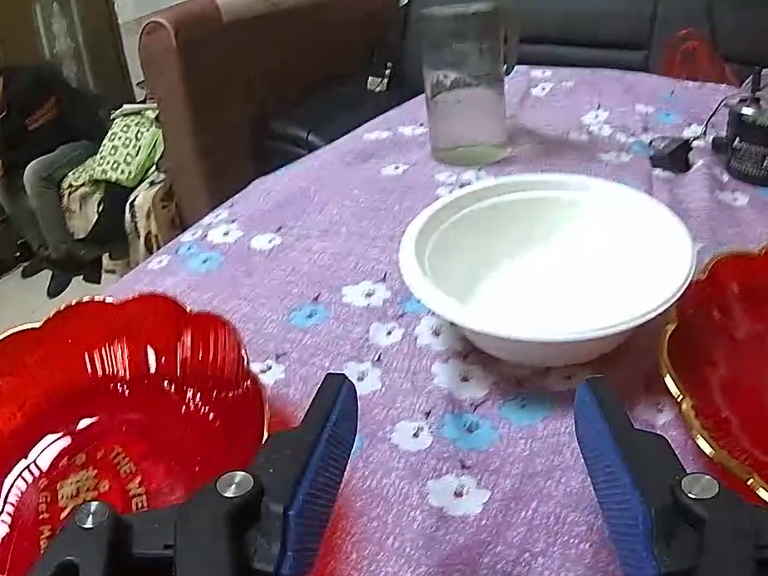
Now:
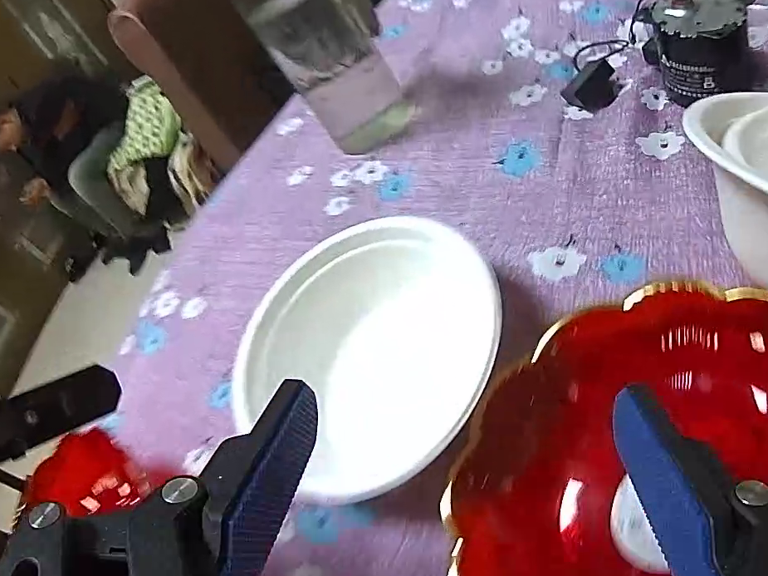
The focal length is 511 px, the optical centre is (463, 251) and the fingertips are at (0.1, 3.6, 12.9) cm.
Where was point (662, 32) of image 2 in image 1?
[739, 121]
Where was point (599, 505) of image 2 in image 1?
[760, 383]
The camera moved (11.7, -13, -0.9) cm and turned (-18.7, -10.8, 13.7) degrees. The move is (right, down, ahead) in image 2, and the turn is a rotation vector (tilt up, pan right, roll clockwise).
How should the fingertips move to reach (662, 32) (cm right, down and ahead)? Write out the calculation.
Same point in image 1: (739, 121)
Lens distortion: too large to triangulate
Depth ≈ 25.1 cm
Right of the camera ≈ 11.1 cm
Down from the camera ≈ -12.2 cm
Offset = (right, down, depth) - fingertips = (11.1, -12.2, 25.1) - (0.1, 3.6, 12.9) = (11.0, -15.8, 12.2) cm
Between the fingers? no
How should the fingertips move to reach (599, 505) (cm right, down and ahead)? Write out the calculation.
Same point in image 1: (760, 383)
Lens distortion: large, but it has little effect on this depth
Without the rotation = (760, 383) rotated by (18.7, 10.8, -13.7) degrees = (909, 125)
Disparity in y = 125 - 505 = -380 px
Pixels from centre = 125 - 251 = -126 px
Depth = (focal length * move down - pixels from centre * move ahead) / disparity = (511 * (-13) - (-126) * (-0.9)) / (-380) = (-6643 - 113.4) / (-380) = -6756.4 / (-380) = 17.8 cm
Right of the camera ≈ 5.4 cm
Down from the camera ≈ 10.0 cm
Offset = (right, down, depth) - fingertips = (5.4, 10.0, 17.8) - (0.1, 3.6, 12.9) = (5.3, 6.4, 4.9) cm
Between the fingers? no
